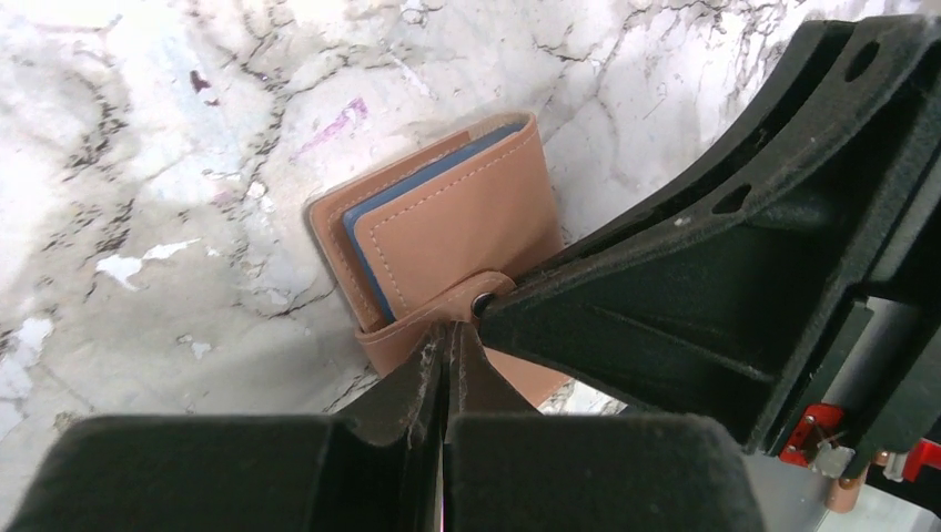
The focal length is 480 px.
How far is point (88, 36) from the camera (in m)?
0.096
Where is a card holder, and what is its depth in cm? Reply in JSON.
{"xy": [444, 222], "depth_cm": 14.1}
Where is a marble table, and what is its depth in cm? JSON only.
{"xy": [155, 166], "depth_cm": 10.8}
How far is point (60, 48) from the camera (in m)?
0.094
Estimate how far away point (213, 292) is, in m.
0.123
